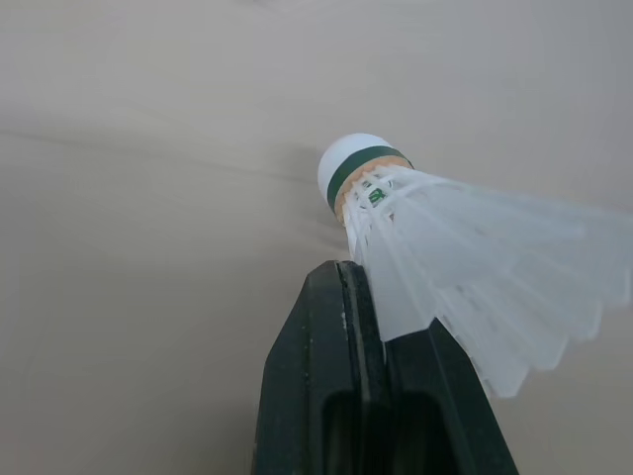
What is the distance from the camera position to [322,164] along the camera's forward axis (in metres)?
0.128

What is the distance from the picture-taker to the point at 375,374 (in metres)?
0.060

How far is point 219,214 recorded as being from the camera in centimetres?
11.2

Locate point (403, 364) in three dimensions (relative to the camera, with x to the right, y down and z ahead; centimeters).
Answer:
(1.3, 2.0, 6.0)

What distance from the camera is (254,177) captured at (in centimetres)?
12.3

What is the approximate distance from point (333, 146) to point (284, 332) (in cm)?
7.8

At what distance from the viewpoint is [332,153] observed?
124mm

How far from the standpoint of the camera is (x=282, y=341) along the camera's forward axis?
0.209 feet

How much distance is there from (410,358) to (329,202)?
0.067 metres

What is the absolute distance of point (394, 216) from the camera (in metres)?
0.096

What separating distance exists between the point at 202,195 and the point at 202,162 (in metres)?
0.014

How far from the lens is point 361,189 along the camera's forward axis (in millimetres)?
106

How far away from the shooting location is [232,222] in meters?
0.112

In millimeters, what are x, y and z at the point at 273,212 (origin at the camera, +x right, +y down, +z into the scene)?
(-13, -8, 117)

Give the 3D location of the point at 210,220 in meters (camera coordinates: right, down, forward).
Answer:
(-0.031, -0.005, 0.111)

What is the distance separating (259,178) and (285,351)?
2.86 inches
